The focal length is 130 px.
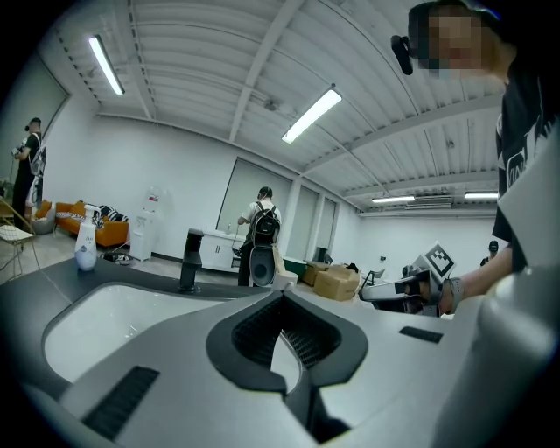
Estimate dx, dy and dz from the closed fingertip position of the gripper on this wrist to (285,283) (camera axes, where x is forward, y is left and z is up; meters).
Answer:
(0.320, -0.012, -0.150)

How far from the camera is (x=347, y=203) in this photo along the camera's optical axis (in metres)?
4.487

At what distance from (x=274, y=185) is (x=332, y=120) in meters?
2.033

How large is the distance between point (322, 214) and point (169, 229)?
13.598 feet

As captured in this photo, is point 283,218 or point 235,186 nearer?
point 235,186

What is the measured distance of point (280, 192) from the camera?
346.5 cm

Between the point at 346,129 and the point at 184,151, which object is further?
the point at 184,151

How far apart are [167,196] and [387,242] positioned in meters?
6.212

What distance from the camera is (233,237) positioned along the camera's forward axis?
2.352 metres

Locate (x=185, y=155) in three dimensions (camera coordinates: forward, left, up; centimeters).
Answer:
(229.6, 205.2, 151.6)

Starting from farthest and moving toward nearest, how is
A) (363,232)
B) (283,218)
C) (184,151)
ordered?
(363,232) > (283,218) > (184,151)

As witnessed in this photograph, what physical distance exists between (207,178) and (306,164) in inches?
96.40

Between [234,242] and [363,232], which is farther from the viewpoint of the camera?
[363,232]

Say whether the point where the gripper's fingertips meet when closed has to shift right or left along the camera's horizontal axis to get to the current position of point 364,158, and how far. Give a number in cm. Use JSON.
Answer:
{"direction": "right", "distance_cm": 180.4}

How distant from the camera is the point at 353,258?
15.458 ft

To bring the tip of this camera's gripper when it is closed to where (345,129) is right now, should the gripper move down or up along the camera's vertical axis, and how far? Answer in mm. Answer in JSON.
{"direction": "up", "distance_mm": 1704}

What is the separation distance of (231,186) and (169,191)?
4.433ft

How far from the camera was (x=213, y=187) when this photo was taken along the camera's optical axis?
2663mm

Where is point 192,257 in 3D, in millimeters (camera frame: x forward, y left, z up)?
(328, 249, -93)

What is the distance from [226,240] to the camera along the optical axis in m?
2.299

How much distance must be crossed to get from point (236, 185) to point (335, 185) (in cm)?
297.6

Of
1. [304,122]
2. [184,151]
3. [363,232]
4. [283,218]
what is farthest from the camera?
[363,232]

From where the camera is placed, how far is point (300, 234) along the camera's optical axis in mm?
3833

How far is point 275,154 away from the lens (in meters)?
3.014

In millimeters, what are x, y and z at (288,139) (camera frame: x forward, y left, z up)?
(2038, -147, 1480)

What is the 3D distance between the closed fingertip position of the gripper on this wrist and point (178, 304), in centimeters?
36.6

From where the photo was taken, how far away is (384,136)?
58.54 inches
